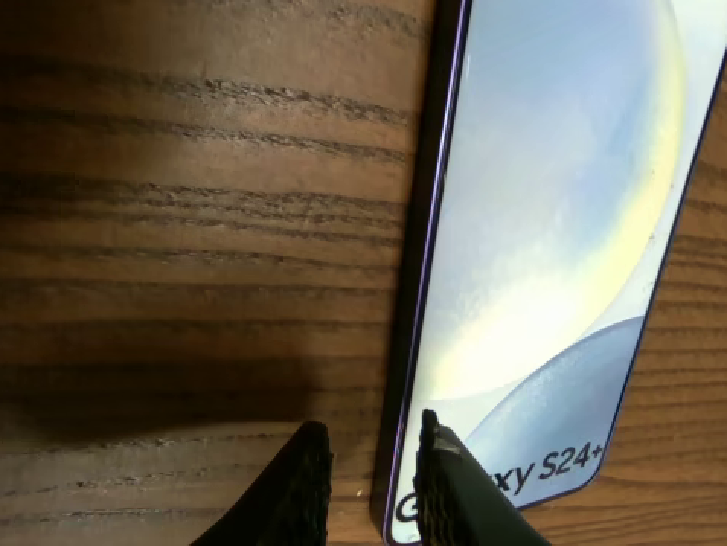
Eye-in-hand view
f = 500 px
Operator: distance left right from fingers to the phone at <575, 80>?
1. 1.5 inches to the left
2. 1.5 inches to the right
Robot: 2.
Operator: If I want the jaws centered on the phone at <575, 80> vertically in the wrist view, how far up or down do I go?
1. 2.5 inches up
2. 2.5 inches down
Robot: 1.
Operator: Would a 0.5 inches advance of the TCP along its approach vector fall short of the phone at <575, 80>?
1. Yes
2. No
Robot: 1.
